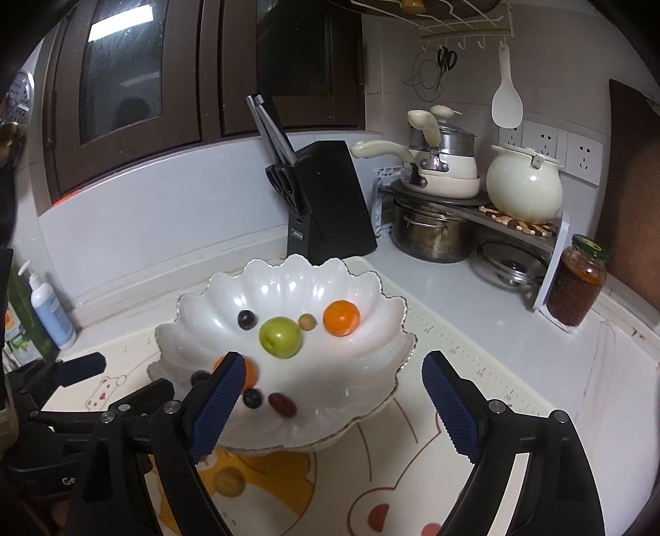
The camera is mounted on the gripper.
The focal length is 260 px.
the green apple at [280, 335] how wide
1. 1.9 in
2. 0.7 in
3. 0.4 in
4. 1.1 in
1
